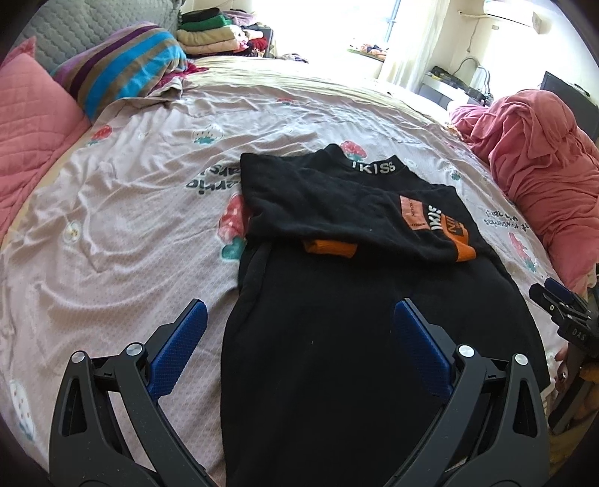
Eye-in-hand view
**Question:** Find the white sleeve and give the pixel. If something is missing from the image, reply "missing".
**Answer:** missing

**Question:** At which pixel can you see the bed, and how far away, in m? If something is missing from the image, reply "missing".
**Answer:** 131,187, 0.25 m

